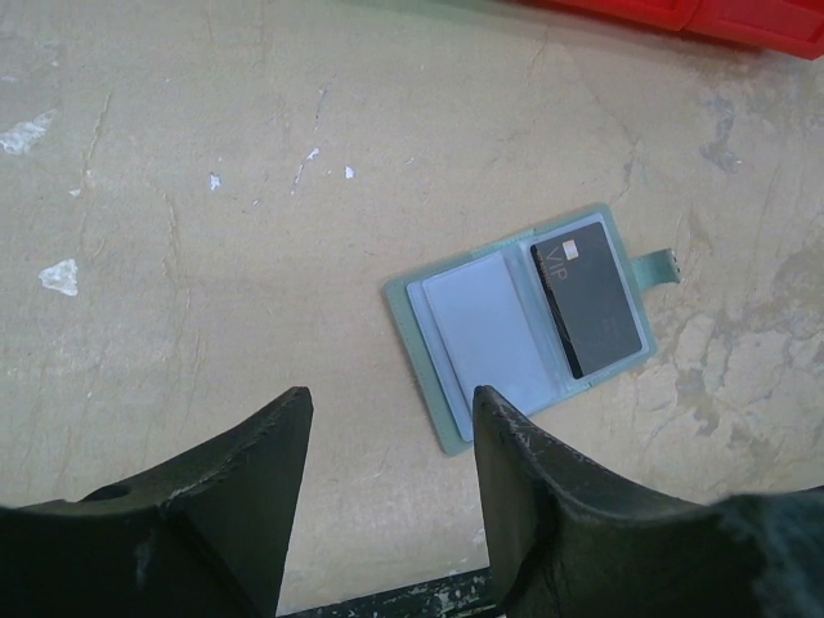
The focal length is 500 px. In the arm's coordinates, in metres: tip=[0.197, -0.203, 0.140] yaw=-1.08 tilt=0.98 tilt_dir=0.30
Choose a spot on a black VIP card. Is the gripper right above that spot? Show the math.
Black VIP card: at (576, 267)
Where the gripper would land: (336, 386)
Error right in the image ≈ 0.142 m
Error up in the image ≈ 0.071 m
Image right, in the arm's axes = (cos(yaw), sin(yaw)) = (cos(-1.08), sin(-1.08)) = (0.471, -0.882)
Image up, in the arm's axes = (-sin(yaw), cos(yaw)) = (0.882, 0.471)
Move = error right × image right + error up × image up = 0.142 × (0.471, -0.882) + 0.071 × (0.882, 0.471) = (0.130, -0.092) m
Target = tip + move = (0.197, -0.203) + (0.130, -0.092) = (0.327, -0.295) m
Length of the move = √(0.130² + (-0.092)²) = 0.159 m
Lined up (within 0.02 m)? 0.159 ≥ 0.02, so no
